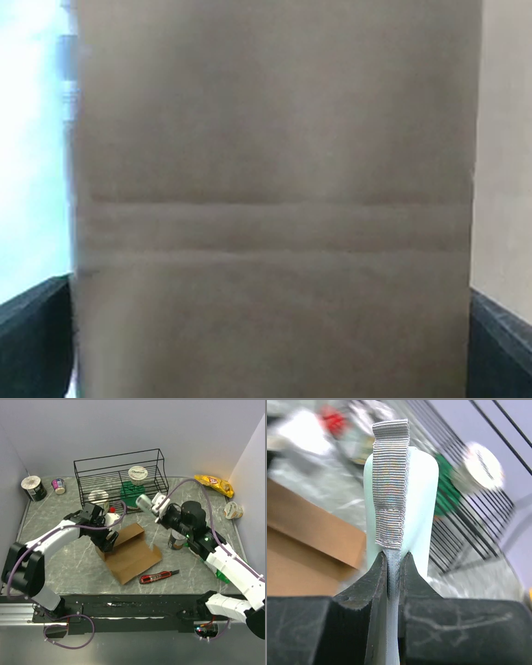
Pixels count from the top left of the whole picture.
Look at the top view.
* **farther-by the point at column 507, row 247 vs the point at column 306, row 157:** 10 cm
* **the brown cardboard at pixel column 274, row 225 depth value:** 12 cm
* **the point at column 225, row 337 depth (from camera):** 12 cm
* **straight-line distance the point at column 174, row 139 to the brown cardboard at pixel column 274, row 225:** 2 cm
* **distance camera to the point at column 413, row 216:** 12 cm
